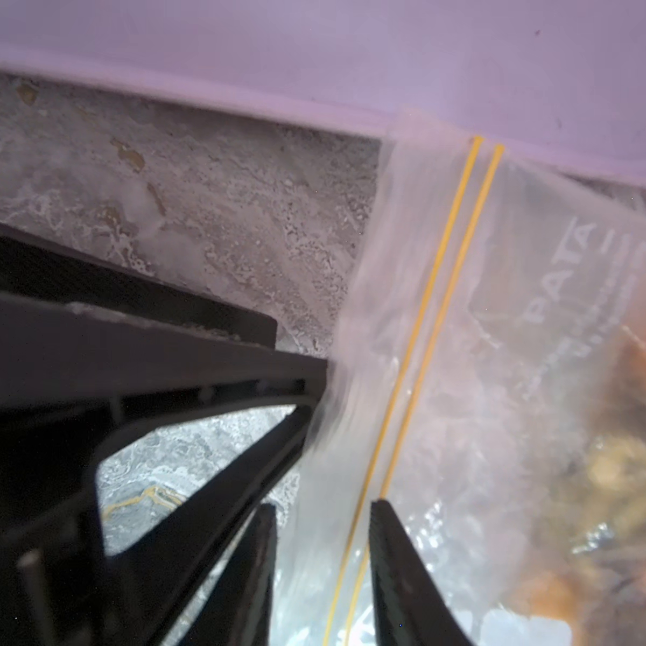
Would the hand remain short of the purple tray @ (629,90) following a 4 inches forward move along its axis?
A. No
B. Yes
A
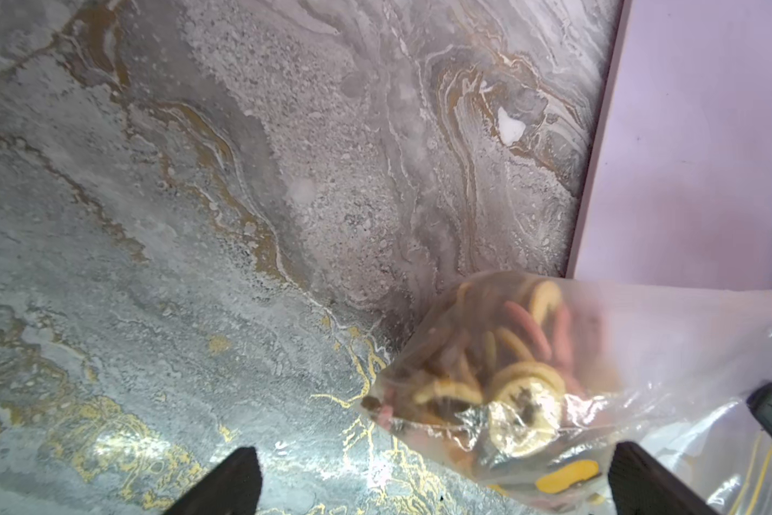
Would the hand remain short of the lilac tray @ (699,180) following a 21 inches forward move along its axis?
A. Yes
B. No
B
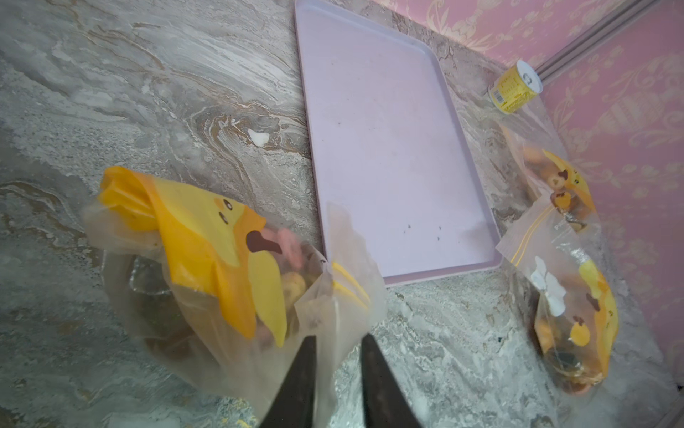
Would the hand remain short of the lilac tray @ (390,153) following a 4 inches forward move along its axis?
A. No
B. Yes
B
